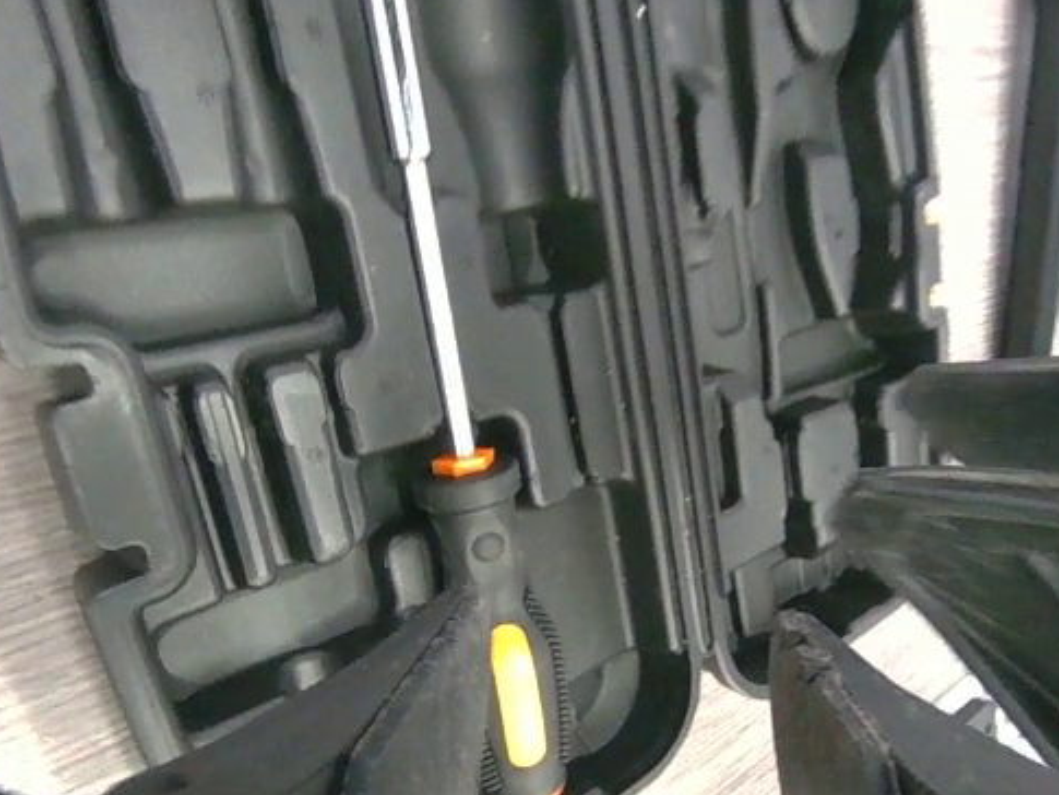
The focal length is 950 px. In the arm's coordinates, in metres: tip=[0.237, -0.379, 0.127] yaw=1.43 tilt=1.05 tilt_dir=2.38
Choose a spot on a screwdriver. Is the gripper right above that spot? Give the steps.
Screwdriver: pixel (468, 494)
Where the gripper would land: (337, 570)
Gap right in the picture ~ 0.023 m
Gap up in the picture ~ 0.017 m
Picture right, in the arm's axes = (cos(yaw), sin(yaw)) = (cos(1.43), sin(1.43)) = (0.140, 0.990)
Picture up, in the arm's axes = (-sin(yaw), cos(yaw)) = (-0.990, 0.140)
Move = gap right * picture right + gap up * picture up = 0.023 * (0.140, 0.990) + 0.017 * (-0.990, 0.140) = (-0.014, 0.025) m
New position = tip + move = (0.237, -0.379) + (-0.014, 0.025) = (0.223, -0.354) m
Length of the move = sqrt((-0.014)**2 + 0.025**2) = 0.029 m
Lined up (within 0.02 m)? 0.029 >= 0.02, so no
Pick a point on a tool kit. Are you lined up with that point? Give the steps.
Tool kit: pixel (455, 265)
Where the gripper would land: (337, 570)
Gap right in the picture ~ 0.023 m
Gap up in the picture ~ 0.070 m
Picture right, in the arm's axes = (cos(yaw), sin(yaw)) = (cos(1.43), sin(1.43)) = (0.140, 0.990)
Picture up, in the arm's axes = (-sin(yaw), cos(yaw)) = (-0.990, 0.140)
Move = gap right * picture right + gap up * picture up = 0.023 * (0.140, 0.990) + 0.070 * (-0.990, 0.140) = (-0.066, 0.033) m
New position = tip + move = (0.237, -0.379) + (-0.066, 0.033) = (0.171, -0.346) m
Length of the move = sqrt((-0.066)**2 + 0.033**2) = 0.074 m
Lined up (within 0.02 m)? 0.074 >= 0.02, so no
